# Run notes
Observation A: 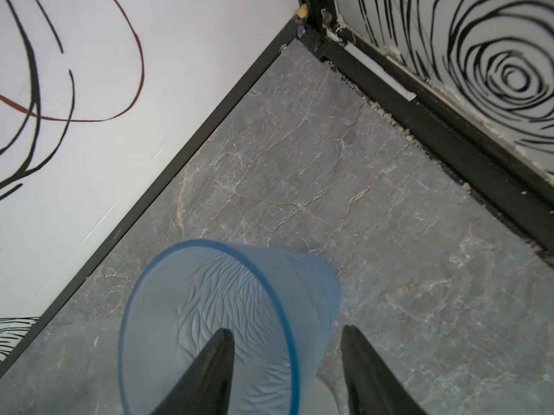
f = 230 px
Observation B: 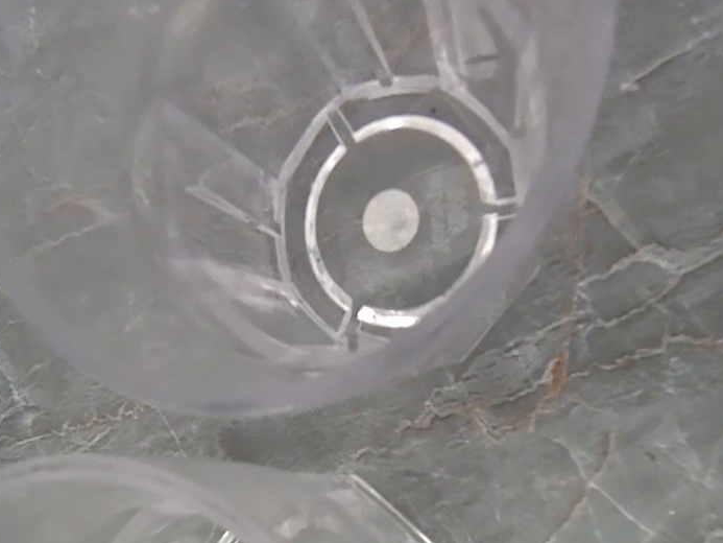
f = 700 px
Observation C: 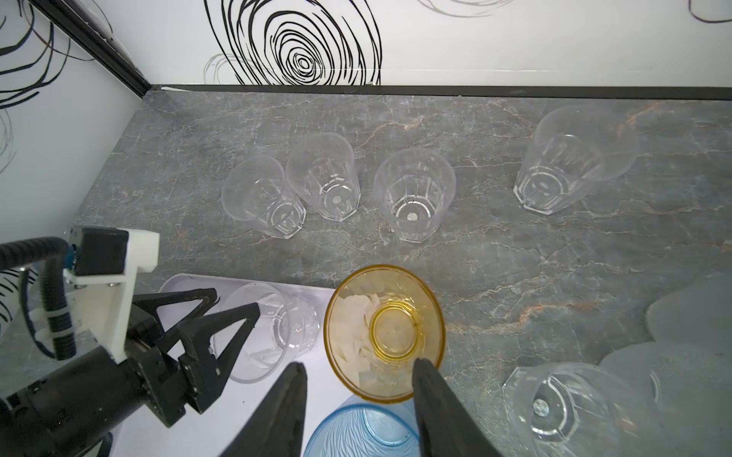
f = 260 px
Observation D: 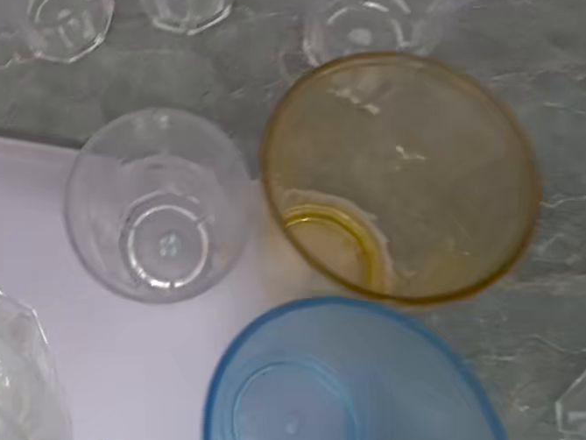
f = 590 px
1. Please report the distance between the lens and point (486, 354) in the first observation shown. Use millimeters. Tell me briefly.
Close to 156 mm.
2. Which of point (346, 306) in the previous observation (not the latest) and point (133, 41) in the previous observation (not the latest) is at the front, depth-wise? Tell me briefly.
It's point (346, 306) in the previous observation (not the latest).
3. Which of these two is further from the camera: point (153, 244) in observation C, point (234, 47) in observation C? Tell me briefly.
Point (234, 47) in observation C is the farther one.
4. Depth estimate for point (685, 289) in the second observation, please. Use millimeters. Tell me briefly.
151 mm.
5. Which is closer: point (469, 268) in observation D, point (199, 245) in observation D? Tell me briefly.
Point (469, 268) in observation D is closest.
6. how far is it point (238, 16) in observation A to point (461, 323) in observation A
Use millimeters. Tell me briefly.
My estimate is 329 mm.
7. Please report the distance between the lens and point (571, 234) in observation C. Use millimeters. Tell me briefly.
Approximately 302 mm.
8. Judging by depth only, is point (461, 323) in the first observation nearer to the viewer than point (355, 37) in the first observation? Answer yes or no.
Yes
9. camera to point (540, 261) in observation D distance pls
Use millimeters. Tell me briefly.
371 mm.
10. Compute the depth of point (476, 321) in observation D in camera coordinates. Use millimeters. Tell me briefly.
Estimated at 359 mm.
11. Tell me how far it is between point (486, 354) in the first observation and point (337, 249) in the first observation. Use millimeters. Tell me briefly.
Just about 121 mm.
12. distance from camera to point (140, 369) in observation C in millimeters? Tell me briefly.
It's about 181 mm away.
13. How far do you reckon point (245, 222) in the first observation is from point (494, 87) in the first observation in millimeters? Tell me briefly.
That's roughly 239 mm.
